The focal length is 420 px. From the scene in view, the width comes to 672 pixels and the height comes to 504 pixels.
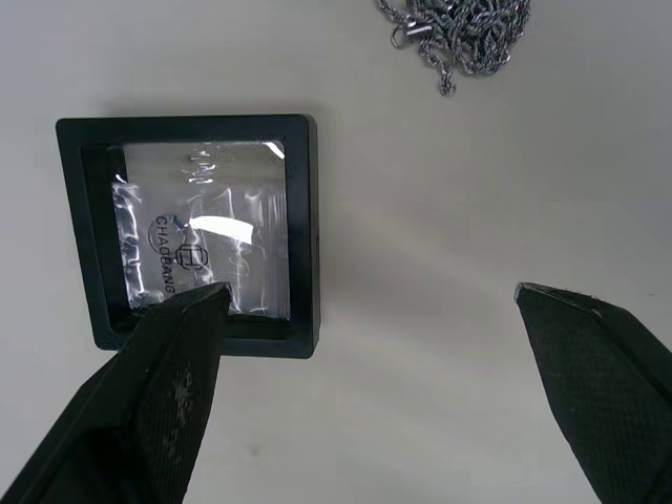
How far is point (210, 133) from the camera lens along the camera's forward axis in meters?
0.11

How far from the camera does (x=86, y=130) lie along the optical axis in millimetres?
116

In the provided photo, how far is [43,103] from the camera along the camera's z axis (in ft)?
0.42

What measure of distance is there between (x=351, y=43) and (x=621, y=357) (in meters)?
0.10

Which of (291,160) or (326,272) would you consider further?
(326,272)

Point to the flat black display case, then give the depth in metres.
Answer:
(189,231), 0.132 metres

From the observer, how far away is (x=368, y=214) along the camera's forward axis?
129 millimetres

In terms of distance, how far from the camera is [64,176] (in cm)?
12.0

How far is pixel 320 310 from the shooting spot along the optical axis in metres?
0.14

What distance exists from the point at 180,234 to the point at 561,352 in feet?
0.36

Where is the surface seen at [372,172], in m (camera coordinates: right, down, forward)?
(0.011, -0.023, 0.126)

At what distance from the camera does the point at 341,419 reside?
144mm

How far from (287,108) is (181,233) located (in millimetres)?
51

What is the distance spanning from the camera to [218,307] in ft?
0.31

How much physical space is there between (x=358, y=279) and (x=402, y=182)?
3.4cm

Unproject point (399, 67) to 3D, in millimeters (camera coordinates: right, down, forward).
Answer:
(18, -52, 117)
